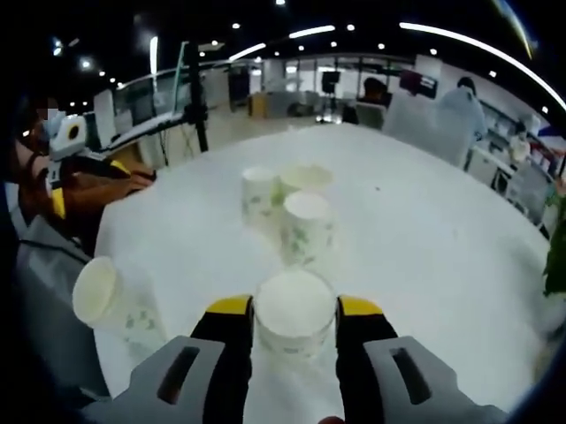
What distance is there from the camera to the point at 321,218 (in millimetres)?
186

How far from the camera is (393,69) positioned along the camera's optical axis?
3.278m

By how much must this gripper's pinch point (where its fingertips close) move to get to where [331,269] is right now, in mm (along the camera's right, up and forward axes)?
(37, -15, 101)

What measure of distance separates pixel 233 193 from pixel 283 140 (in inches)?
14.75

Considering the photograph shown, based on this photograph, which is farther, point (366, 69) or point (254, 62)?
point (254, 62)

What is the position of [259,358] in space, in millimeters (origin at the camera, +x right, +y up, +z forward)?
(-32, -139, 141)

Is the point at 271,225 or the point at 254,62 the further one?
the point at 254,62

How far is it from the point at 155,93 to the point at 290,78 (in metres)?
4.059

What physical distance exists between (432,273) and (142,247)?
1.515ft

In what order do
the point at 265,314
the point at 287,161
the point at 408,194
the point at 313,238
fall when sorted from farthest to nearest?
the point at 287,161 > the point at 408,194 > the point at 313,238 > the point at 265,314

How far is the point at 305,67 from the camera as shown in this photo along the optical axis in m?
4.280

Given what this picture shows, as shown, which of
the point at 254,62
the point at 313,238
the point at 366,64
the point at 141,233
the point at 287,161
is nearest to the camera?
the point at 313,238

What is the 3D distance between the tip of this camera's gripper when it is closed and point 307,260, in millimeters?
87

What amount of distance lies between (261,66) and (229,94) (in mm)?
1290

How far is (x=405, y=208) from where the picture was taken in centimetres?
33.5

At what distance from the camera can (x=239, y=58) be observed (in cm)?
401.8

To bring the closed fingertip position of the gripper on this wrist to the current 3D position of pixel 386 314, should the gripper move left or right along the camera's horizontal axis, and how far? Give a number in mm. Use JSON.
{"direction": "right", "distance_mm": 97}

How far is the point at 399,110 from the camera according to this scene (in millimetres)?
758

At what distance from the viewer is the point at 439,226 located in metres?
0.292

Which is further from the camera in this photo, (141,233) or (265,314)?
(141,233)

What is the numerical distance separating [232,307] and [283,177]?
0.179 meters

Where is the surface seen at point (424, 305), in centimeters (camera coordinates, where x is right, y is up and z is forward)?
(16.8, -11.6, 17.5)

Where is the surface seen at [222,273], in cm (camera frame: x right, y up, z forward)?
(-9.0, -7.5, 22.0)

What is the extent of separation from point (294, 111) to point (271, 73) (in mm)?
1551

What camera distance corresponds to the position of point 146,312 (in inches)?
6.22

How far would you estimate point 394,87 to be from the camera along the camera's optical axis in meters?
3.586

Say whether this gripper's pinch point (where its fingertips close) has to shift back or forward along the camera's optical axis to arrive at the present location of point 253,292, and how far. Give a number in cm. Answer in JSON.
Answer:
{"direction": "forward", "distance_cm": 7.4}
